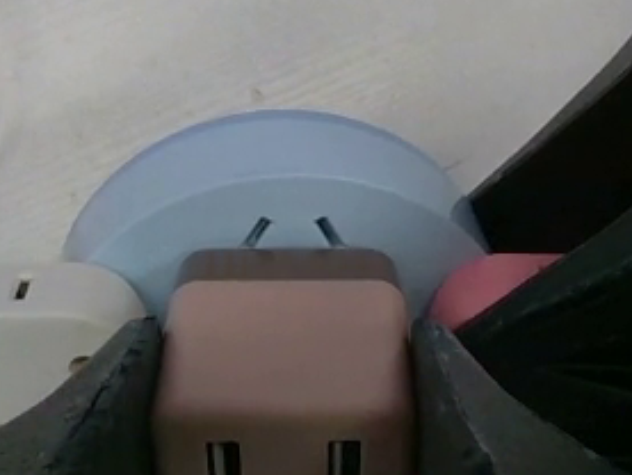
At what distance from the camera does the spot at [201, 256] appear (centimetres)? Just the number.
16.3

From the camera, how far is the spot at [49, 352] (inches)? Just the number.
6.3

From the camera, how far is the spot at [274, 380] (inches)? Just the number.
5.3

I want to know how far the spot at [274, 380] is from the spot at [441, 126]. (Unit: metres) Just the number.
0.240

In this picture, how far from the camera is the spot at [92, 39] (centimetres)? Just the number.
33.0

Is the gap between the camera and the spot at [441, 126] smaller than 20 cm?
No

